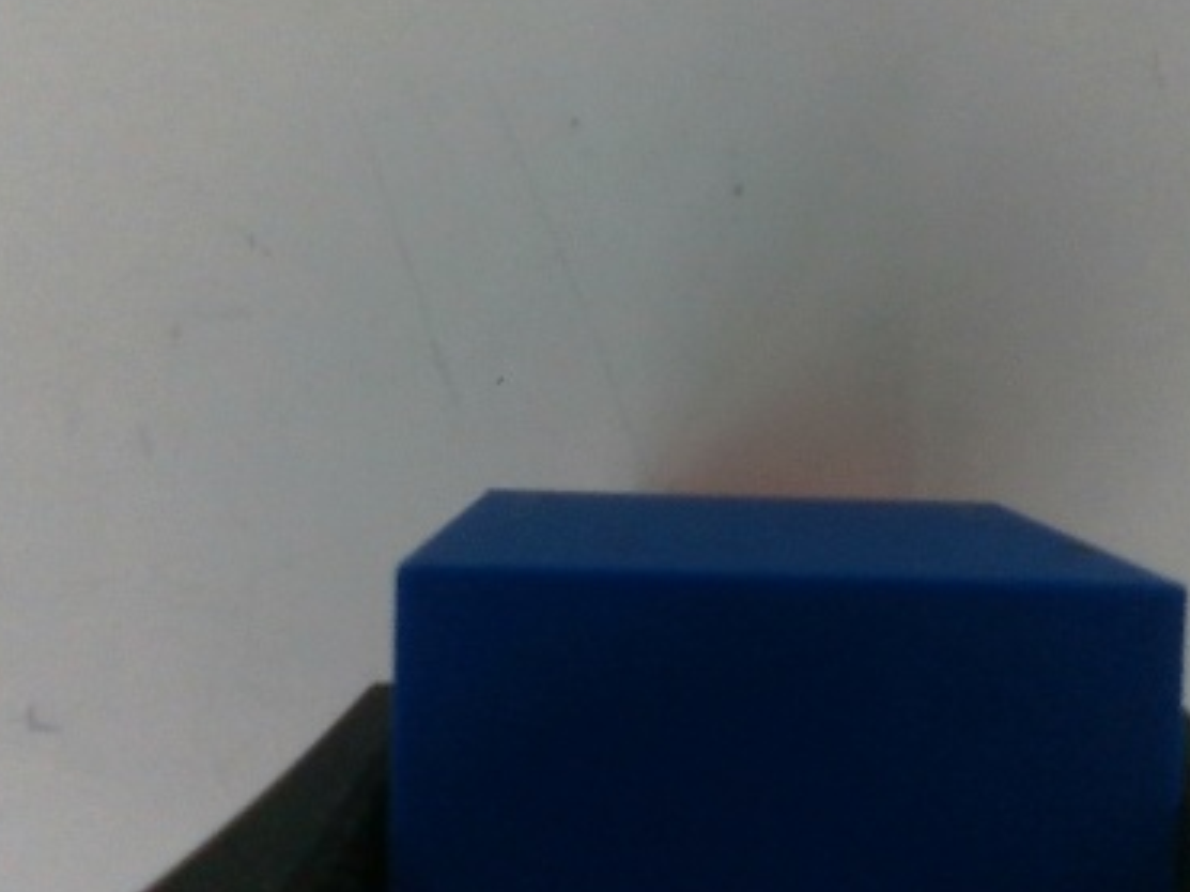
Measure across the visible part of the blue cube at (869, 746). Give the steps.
True size ≈ 5.6 cm
Edges: (392, 746), (1181, 746)
Apparent size = 1181 - 392 = 789 px
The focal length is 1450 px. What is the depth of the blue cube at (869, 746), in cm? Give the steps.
Depth = focal length · true size / apparent size = 1450 · 5.6 / 789 = 10.3 cm
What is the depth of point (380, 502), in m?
0.247
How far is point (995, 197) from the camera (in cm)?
25.1
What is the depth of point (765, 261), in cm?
24.9
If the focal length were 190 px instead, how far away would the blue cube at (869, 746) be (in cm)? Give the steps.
Depth = focal length · true size / apparent size = 190 · 5.6 / 789 = 1.3 cm
